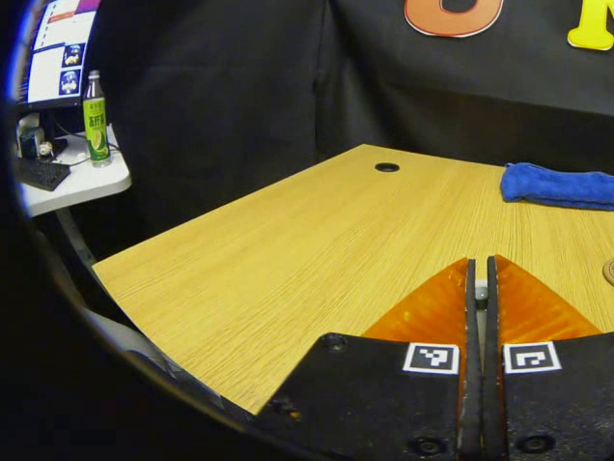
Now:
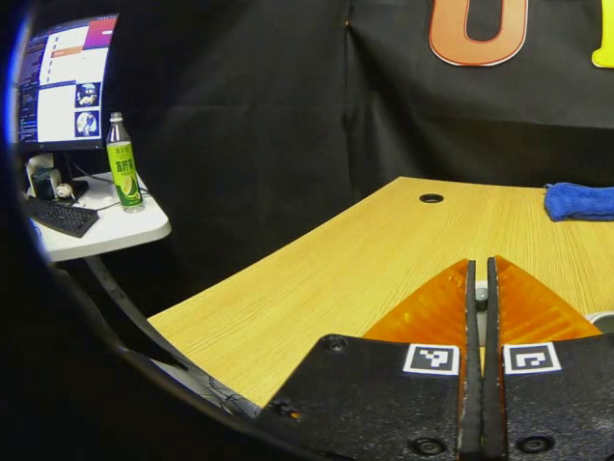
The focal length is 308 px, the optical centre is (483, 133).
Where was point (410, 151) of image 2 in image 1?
[377, 118]
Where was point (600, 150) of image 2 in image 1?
[566, 132]
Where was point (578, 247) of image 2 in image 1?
[524, 231]
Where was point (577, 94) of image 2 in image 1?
[549, 72]
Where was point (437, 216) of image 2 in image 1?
[388, 186]
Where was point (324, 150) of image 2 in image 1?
[293, 115]
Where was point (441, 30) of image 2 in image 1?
[417, 0]
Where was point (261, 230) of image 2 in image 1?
[224, 193]
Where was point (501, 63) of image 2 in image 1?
[473, 35]
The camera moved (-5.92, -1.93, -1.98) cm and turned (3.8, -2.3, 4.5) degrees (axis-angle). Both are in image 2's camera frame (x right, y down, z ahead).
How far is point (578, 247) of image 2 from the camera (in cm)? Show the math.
Same point in image 1: (524, 231)
Lens distortion: too large to triangulate
Estimated depth ≈ 43.4 cm
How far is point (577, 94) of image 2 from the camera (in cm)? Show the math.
Same point in image 1: (549, 72)
Lens distortion: too large to triangulate
Estimated depth ≈ 69.9 cm
